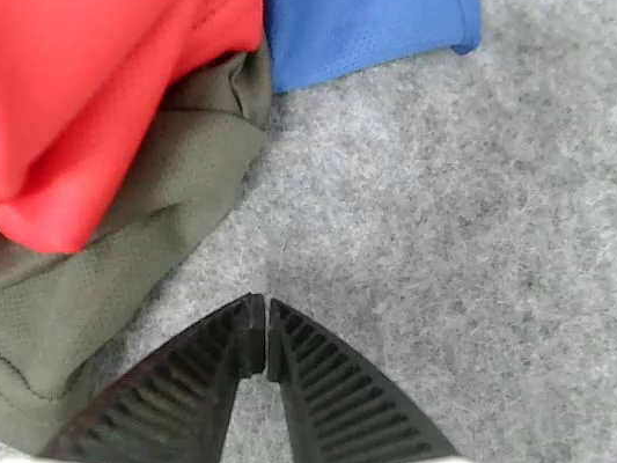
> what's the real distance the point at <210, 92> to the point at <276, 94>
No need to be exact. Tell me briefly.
2 cm
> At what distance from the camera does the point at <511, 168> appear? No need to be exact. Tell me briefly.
I'd say 14 cm.
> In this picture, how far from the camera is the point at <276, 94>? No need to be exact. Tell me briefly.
Depth: 14 cm.
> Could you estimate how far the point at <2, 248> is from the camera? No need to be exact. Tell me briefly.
It's about 12 cm away.
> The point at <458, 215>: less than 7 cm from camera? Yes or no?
No.
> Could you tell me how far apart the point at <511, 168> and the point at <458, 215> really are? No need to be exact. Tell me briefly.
approx 2 cm
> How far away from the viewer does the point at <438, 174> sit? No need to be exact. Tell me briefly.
The point at <438, 174> sits about 14 cm away.
